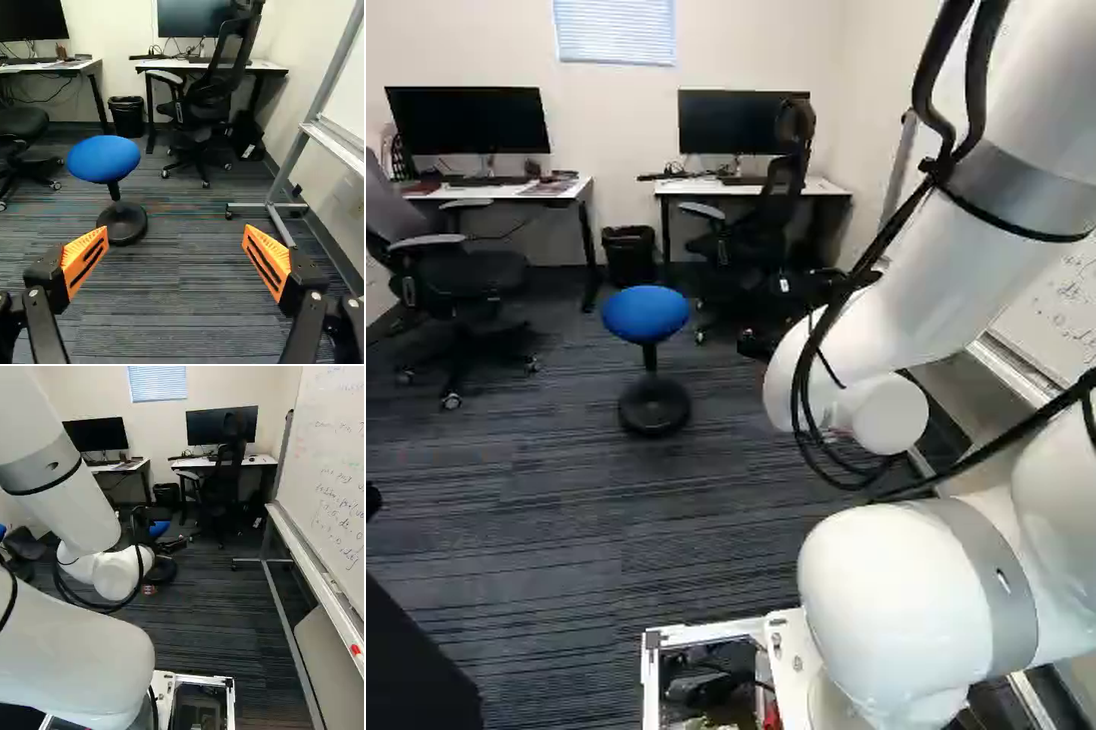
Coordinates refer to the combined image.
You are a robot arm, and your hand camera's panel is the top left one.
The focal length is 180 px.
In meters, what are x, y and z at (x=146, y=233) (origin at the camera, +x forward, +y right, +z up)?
(1.152, -0.234, -0.336)

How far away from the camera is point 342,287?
0.953m

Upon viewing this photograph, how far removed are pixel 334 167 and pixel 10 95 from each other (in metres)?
3.143

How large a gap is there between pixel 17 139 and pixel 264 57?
228.9cm

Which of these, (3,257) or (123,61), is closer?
(3,257)

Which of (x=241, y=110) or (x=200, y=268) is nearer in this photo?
(x=200, y=268)

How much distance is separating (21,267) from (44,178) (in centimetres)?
71.6

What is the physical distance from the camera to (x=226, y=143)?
85.14 inches

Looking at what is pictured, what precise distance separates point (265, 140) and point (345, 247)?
46.69 inches

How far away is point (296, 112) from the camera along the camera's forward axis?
146.1 centimetres

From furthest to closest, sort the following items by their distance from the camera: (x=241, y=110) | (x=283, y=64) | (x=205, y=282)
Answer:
1. (x=241, y=110)
2. (x=283, y=64)
3. (x=205, y=282)

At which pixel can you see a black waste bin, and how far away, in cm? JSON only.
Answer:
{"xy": [127, 116], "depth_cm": 199.0}

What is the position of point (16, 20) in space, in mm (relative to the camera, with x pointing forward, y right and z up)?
(1463, -1429, 1401)

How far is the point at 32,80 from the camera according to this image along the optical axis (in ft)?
6.293

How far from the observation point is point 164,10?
148.1 cm

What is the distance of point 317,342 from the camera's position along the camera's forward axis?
82 mm

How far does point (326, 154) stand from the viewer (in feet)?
3.804

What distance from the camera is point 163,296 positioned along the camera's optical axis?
87.2 cm
